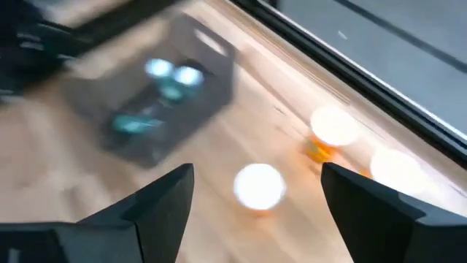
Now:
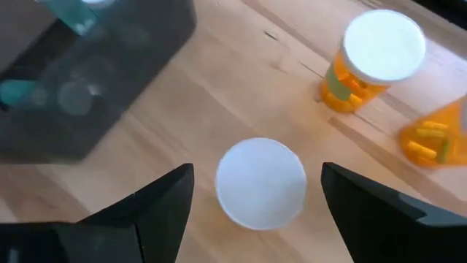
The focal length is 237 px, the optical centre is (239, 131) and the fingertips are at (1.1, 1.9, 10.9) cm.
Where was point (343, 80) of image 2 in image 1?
[314, 142]
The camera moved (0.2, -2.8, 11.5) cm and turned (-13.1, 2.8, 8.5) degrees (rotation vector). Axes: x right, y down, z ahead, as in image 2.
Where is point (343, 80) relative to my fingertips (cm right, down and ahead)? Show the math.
Same point in image 1: (314, 142)
Lens distortion: small
Without the rotation = (314, 142) rotated by (13.1, -2.8, -8.5) degrees = (300, 77)
Shift in x = 300 − 343 = -43 px
Pixels from centre = 300 − 239 = 61 px
Depth = (focal length × move right − pixels from centre × move ahead) ÷ shift = (237 × 0.2 − 61 × 11.5) ÷ (-43) = (47.4 − 701.5) ÷ (-43) = -654.1 ÷ (-43) = 15.2 cm
Right of the camera = (x − centre x) × depth ÷ focal length = (343 − 239) × 15.2 ÷ 237 = 6.7 cm
Down from the camera = (y − centre y) × depth ÷ focal length = (80 − 131) × 15.2 ÷ 237 = -3.3 cm
Offset = (right, down, depth) − fingertips = (6.7, -3.3, 15.2) − (1.1, 1.9, 10.9) = (5.6, -5.2, 4.3) cm
Between the fingers? no
